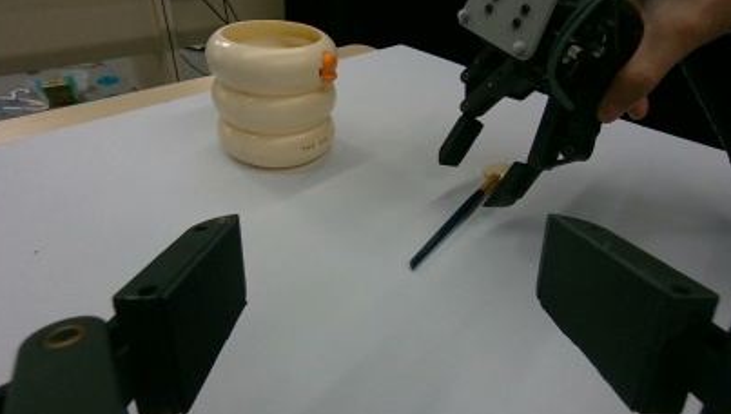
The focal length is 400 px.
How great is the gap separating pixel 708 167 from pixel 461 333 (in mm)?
363

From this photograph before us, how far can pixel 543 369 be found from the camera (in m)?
0.21

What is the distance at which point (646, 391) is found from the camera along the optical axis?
0.236ft

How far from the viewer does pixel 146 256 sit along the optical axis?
246 mm

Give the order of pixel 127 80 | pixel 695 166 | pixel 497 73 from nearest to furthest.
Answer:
1. pixel 497 73
2. pixel 695 166
3. pixel 127 80

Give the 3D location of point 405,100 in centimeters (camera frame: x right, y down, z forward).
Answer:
(4.9, -13.0, 48.3)

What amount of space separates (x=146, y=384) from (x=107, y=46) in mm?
1867

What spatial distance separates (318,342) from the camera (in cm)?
21.0

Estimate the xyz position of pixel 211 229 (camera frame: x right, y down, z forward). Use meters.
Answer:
(-0.036, 0.005, 0.091)

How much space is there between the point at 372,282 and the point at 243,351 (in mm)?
86

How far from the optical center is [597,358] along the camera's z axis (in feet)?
0.27

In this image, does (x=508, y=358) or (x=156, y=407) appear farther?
(x=508, y=358)

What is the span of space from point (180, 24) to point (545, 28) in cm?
188.3

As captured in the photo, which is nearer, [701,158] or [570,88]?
[570,88]

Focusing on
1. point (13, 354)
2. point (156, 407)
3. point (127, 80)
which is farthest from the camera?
point (127, 80)

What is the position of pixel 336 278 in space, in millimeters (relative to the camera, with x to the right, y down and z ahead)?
(-18, 45, 247)

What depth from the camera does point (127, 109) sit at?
443mm

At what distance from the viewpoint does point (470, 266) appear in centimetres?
26.7

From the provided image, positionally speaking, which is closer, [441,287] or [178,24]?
[441,287]

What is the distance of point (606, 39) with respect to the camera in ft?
0.68

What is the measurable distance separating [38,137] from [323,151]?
257 mm

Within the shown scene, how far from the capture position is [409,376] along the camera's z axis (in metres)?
0.20

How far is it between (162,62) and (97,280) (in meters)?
1.87
